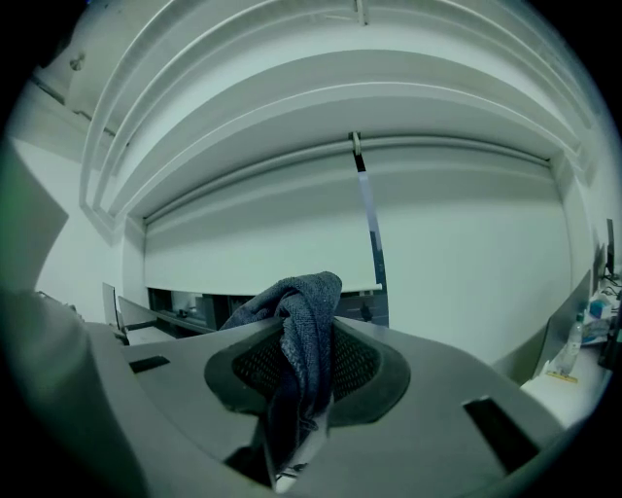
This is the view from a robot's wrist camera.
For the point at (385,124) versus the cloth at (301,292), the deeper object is the point at (385,124).
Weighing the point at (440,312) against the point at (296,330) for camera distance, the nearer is the point at (296,330).
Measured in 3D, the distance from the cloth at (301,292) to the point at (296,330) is 2.5 cm.
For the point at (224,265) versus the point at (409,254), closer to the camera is the point at (409,254).
